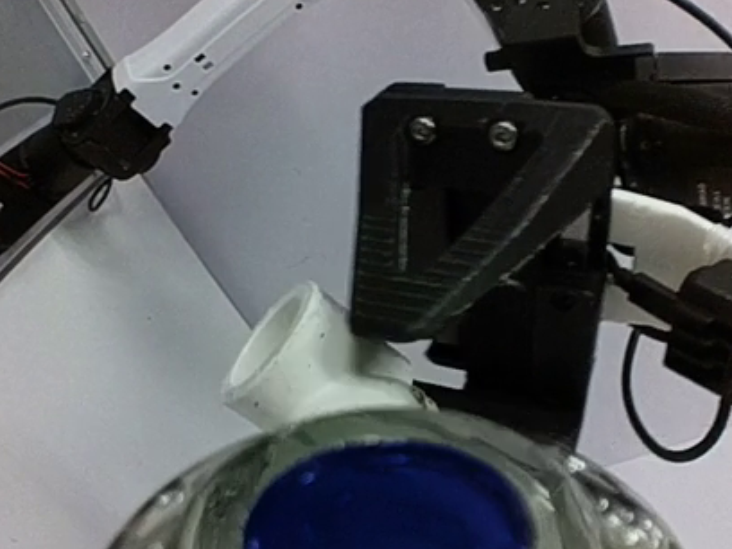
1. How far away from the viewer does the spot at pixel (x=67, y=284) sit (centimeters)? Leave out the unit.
54.9
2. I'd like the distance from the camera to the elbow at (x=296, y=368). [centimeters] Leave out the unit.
12.2
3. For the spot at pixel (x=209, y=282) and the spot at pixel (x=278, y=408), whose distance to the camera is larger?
spot at pixel (x=209, y=282)
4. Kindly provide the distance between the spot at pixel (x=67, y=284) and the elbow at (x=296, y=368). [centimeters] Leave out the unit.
50.6
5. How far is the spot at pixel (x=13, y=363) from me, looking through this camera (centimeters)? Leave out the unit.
45.9
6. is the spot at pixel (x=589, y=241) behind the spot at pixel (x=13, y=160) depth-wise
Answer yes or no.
no
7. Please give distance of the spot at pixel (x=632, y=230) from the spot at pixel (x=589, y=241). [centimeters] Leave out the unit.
1.5
